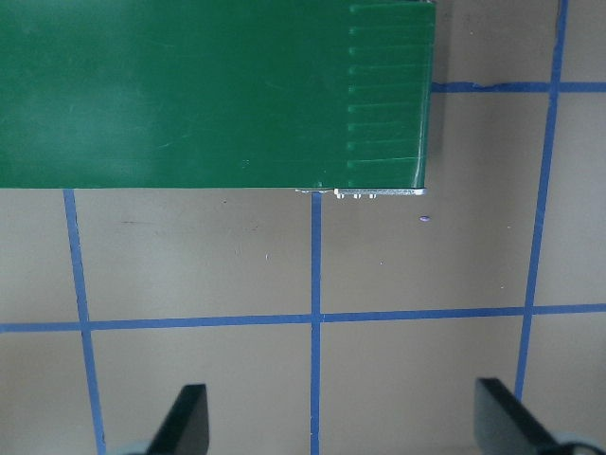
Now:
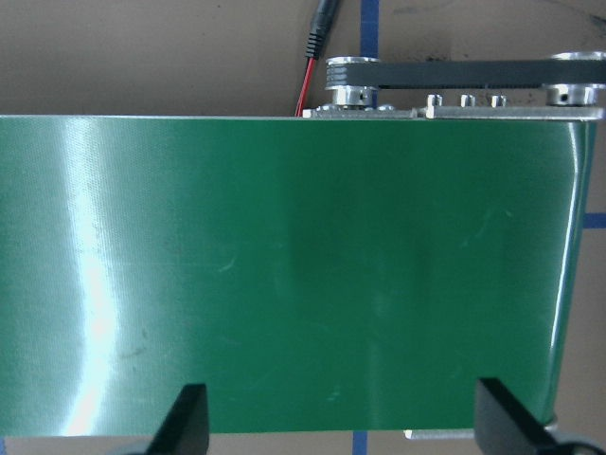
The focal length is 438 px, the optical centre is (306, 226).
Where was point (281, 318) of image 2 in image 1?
[261, 120]
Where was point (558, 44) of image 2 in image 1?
out of view
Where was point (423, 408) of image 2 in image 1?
[345, 178]
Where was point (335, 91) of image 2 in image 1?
out of view
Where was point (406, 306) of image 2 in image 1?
[333, 114]
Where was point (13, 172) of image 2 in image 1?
[111, 27]
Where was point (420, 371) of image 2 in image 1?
[343, 154]
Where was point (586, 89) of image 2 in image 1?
out of view
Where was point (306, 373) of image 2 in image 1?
[276, 155]
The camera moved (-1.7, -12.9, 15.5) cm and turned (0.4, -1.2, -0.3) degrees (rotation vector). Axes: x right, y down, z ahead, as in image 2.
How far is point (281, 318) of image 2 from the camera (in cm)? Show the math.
Same point in image 1: (261, 120)
Lens distortion: small
With the camera's turn undone = (261, 120) rotated by (-0.4, 1.2, 0.3) degrees = (271, 123)
Parallax in y = 123 - 318 = -195 px
Pixels from centre = 123 - 226 = -103 px
Depth = (focal length × move down - pixels from centre × move ahead) / parallax = (438 × (-12.9) - (-103) × 15.5) / (-195) = (-5650.2 - (-1596.5)) / (-195) = -4053.7 / (-195) = 20.8 cm
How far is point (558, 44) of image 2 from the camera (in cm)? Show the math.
Same point in image 1: out of view, so can't triangulate
Estimated depth ≈ 24.8 cm
